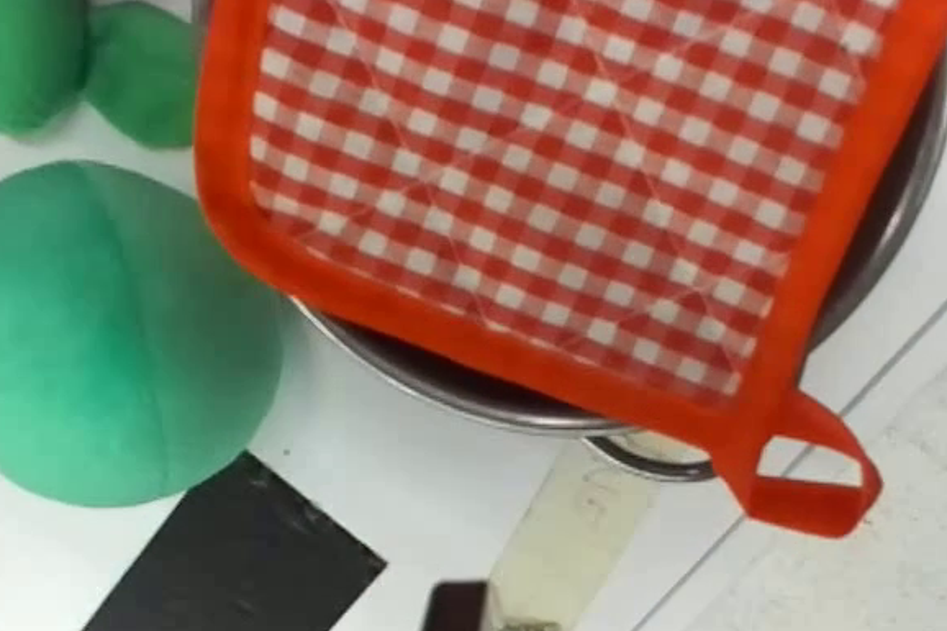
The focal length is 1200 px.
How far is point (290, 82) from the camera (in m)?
0.19
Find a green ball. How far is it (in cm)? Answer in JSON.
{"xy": [100, 333], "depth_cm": 21.6}
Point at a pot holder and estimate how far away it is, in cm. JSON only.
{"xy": [577, 149], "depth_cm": 19.7}
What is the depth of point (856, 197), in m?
0.19
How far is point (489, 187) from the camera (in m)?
0.20
